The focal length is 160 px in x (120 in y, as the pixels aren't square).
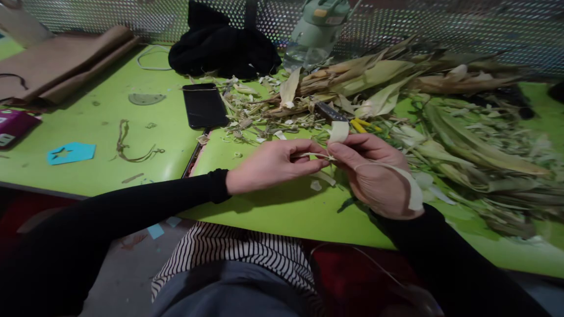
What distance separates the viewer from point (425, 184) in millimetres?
328

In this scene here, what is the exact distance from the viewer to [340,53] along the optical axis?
534 millimetres

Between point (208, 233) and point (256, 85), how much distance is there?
0.555 m

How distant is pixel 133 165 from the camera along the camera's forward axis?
21.0 cm

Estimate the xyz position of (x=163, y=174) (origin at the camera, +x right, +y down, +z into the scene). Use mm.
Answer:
(-193, 36, 218)

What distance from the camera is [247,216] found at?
0.750 ft

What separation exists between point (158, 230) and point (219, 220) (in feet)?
3.120

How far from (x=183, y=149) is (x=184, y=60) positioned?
0.996ft

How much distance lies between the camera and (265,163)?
17.7cm

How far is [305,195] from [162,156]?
0.841 feet

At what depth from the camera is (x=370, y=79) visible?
1.224ft

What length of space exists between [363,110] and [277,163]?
283 mm

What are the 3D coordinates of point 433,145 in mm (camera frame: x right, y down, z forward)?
(262, -33, 365)

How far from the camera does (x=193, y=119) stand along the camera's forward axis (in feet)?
2.496

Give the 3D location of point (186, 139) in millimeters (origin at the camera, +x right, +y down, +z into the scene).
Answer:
(-177, -46, 254)

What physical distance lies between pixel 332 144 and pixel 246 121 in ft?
0.578

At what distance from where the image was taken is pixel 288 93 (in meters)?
0.311

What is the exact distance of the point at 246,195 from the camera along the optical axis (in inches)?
9.03
